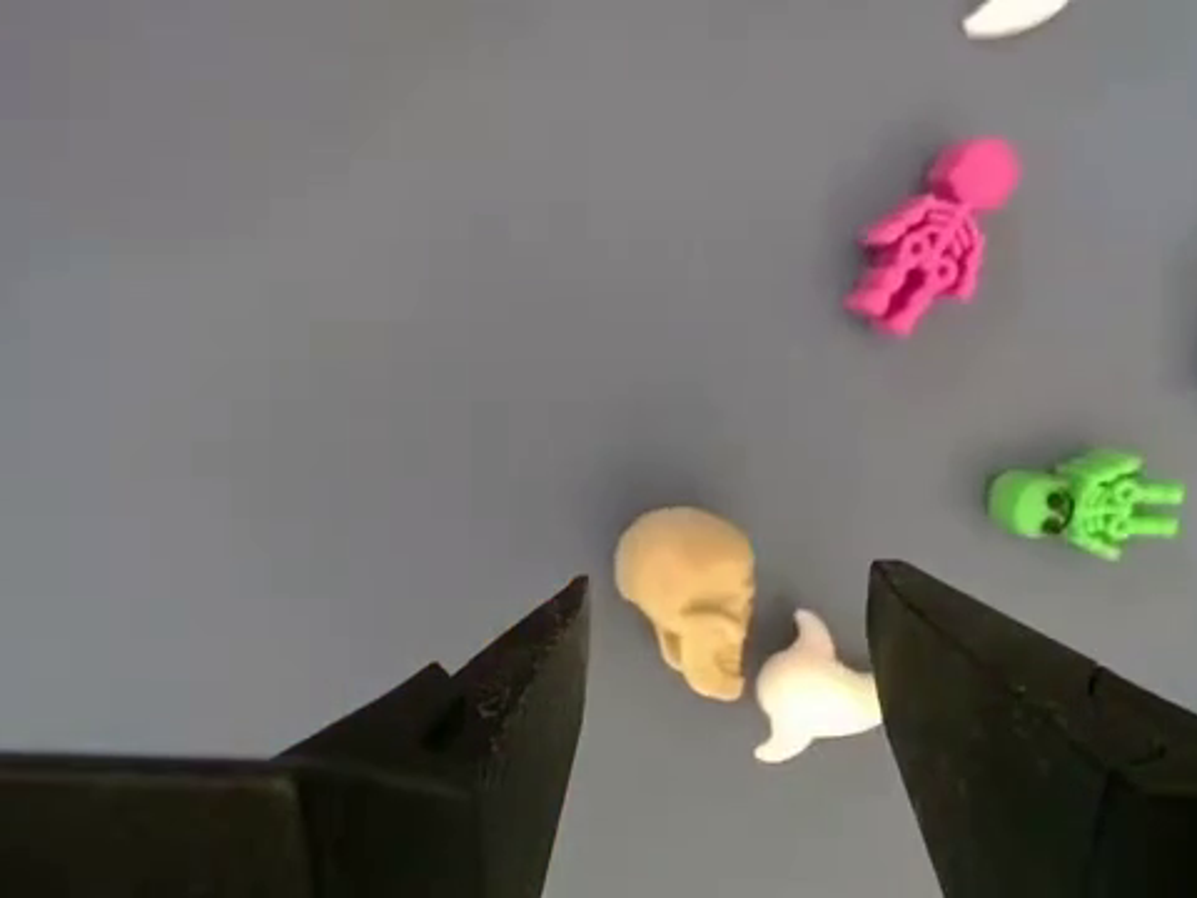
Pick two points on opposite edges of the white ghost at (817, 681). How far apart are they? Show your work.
True span ≈ 2.1 cm
Endpoints: (817, 617), (817, 739)
Span in the image = 739 - 617 = 122 px
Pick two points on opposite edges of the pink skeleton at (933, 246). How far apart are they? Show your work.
True span ≈ 3.5 cm
Endpoints: (863, 317), (1018, 162)
Span in the image = sqrt((1018 - 863)^2 + (317 - 162)^2) = 219 px
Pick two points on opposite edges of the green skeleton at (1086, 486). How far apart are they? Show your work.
True span ≈ 1.8 cm
Endpoints: (1079, 549), (1091, 450)
Span in the image = sqrt((1091 - 1079)^2 + (549 - 450)^2) = 100 px
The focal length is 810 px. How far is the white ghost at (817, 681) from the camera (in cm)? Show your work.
Depth = focal length * true span / span in the image = 810 * 2.1 / 122 = 13.9 cm
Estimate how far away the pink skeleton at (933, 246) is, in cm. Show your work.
Depth = focal length * true span / span in the image = 810 * 3.5 / 219 = 12.9 cm
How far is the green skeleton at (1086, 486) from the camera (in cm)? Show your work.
Depth = focal length * true span / span in the image = 810 * 1.8 / 100 = 14.6 cm
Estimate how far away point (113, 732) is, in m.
0.133
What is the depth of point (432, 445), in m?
0.133
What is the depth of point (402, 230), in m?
0.126
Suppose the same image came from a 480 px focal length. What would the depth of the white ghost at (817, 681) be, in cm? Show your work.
Depth = focal length * true span / span in the image = 480 * 2.1 / 122 = 8.3 cm
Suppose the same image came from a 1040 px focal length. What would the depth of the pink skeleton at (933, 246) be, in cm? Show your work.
Depth = focal length * true span / span in the image = 1040 * 3.5 / 219 = 16.6 cm
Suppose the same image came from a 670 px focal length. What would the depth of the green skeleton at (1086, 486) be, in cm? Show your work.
Depth = focal length * true span / span in the image = 670 * 1.8 / 100 = 12.1 cm
